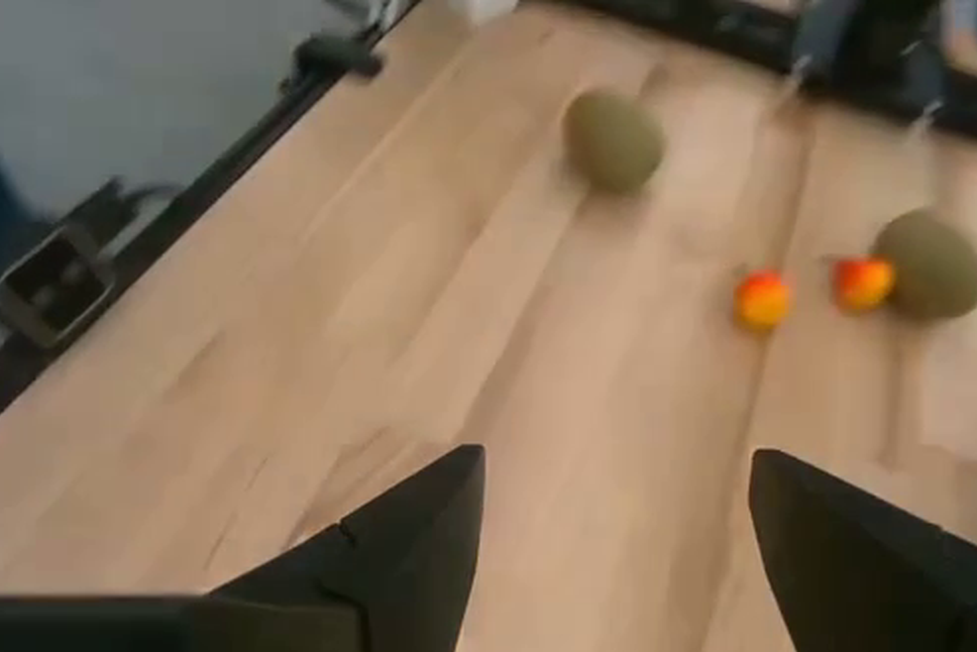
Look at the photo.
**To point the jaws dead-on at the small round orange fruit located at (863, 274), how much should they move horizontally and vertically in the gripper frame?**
right: 164 millimeters, down: 30 millimeters

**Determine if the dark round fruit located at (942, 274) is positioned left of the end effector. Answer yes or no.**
no

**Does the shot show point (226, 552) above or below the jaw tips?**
below

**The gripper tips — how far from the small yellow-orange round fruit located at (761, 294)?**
284 millimeters

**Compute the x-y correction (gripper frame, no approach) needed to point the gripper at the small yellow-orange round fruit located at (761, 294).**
right: 97 millimeters, down: 37 millimeters

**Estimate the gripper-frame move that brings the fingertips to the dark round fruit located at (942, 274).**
right: 209 millimeters, down: 29 millimeters, forward: 280 millimeters

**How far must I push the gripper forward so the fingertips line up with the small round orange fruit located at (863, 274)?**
286 millimeters

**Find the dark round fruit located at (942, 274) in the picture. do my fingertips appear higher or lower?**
lower

